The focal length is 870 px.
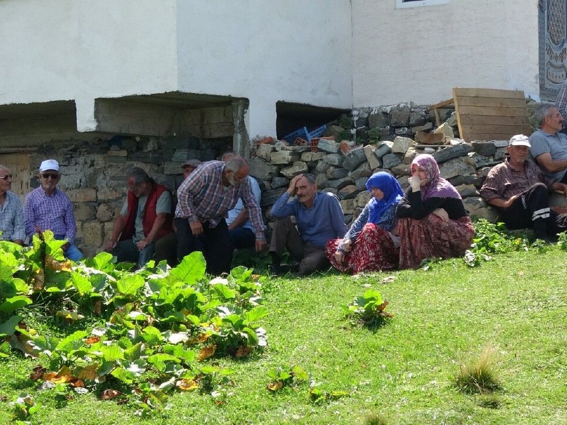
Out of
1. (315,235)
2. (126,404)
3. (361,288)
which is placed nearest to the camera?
(126,404)

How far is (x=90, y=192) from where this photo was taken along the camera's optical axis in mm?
11029

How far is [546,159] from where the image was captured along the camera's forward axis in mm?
8715

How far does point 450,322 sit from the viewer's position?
585 centimetres

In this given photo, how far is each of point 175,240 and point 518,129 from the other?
4166 mm

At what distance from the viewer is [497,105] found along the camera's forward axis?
33.5 ft

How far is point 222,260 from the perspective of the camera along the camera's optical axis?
8668 mm

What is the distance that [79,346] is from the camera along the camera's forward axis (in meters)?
4.92

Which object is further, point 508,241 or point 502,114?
point 502,114

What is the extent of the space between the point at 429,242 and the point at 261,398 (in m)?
3.58

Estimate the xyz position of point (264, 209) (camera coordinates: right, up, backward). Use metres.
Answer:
(-0.22, 0.03, -10.03)

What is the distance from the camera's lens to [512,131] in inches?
398

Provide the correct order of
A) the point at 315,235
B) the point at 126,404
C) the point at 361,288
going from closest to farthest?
1. the point at 126,404
2. the point at 361,288
3. the point at 315,235

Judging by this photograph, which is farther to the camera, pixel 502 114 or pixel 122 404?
pixel 502 114

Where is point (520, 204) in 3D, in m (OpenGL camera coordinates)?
(2.32, 0.08, -8.59)

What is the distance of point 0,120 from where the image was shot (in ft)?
38.8

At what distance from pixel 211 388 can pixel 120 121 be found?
5.73 meters

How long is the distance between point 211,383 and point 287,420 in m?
0.64

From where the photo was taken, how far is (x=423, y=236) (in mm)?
7955

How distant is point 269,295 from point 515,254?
7.64 feet

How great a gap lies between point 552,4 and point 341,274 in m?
5.40

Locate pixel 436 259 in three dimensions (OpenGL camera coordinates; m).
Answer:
(1.37, -0.42, -7.83)
